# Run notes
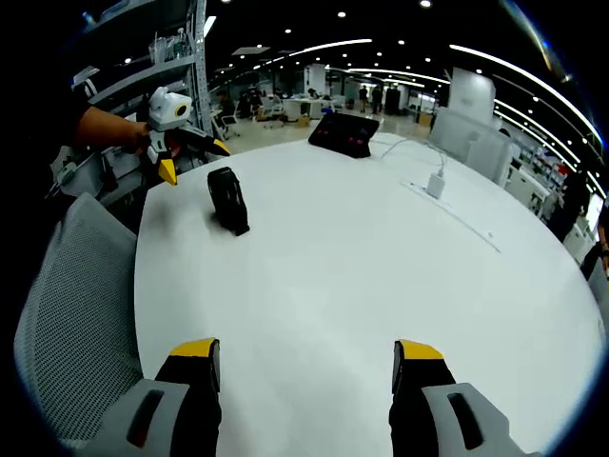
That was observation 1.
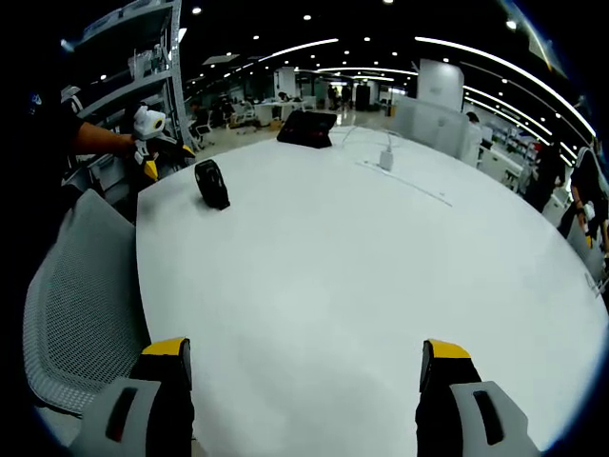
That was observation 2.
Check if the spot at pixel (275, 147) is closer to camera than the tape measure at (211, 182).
no

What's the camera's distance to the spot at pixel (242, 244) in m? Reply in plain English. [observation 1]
Its depth is about 0.278 metres.

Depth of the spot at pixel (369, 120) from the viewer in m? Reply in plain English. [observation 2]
Somewhere near 4.025 metres.

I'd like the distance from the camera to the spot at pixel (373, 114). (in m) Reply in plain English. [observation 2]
4.346 metres, roughly.

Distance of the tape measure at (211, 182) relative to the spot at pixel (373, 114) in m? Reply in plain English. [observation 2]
~5.518 metres

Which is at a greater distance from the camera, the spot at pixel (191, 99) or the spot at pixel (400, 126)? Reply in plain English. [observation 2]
It would be the spot at pixel (191, 99).

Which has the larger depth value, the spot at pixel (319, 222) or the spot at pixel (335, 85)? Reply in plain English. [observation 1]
My answer is the spot at pixel (335, 85).

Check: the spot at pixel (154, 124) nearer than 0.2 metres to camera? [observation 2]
no

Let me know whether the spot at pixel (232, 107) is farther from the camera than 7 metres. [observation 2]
no

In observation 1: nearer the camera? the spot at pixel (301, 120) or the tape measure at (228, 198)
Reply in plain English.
That would be the tape measure at (228, 198).

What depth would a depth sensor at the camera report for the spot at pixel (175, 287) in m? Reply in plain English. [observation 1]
The camera is 0.220 metres from the spot at pixel (175, 287).

